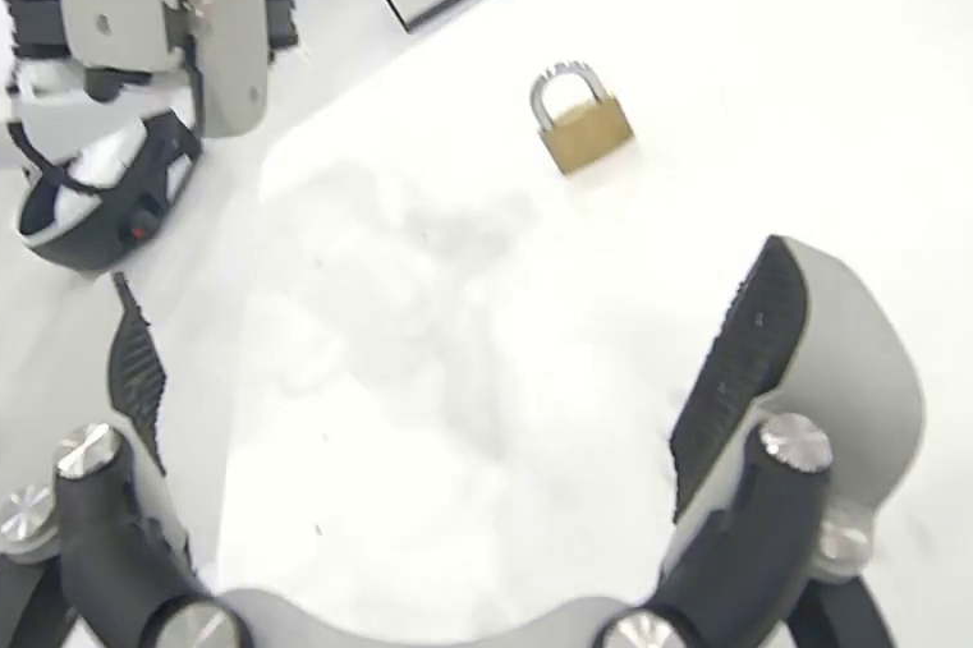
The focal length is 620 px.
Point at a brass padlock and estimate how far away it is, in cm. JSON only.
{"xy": [591, 131], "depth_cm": 32.7}
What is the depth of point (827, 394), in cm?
7.5
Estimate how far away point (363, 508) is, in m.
0.284
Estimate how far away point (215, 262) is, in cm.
187.5
